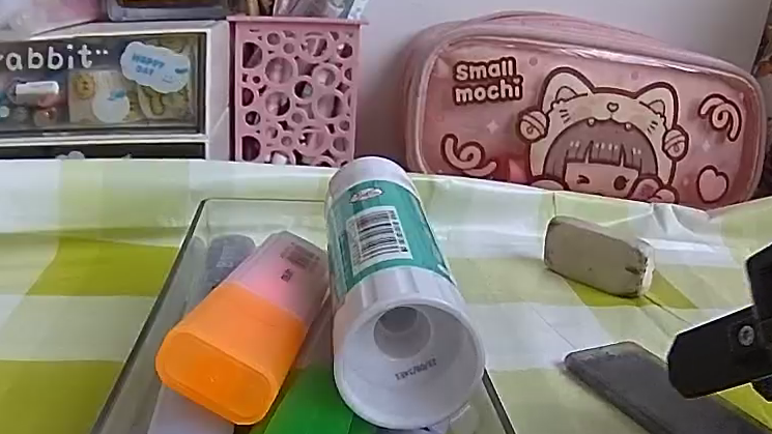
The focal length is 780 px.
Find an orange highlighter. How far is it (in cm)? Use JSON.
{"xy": [228, 353], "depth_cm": 14.3}
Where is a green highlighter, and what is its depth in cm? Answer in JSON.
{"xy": [309, 433], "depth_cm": 14.4}
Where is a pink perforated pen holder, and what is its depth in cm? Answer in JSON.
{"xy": [291, 68], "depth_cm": 41.6}
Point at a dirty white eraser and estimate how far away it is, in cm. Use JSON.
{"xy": [579, 251], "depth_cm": 31.8}
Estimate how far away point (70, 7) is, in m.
0.356
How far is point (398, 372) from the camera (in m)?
0.146
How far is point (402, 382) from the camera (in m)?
0.146
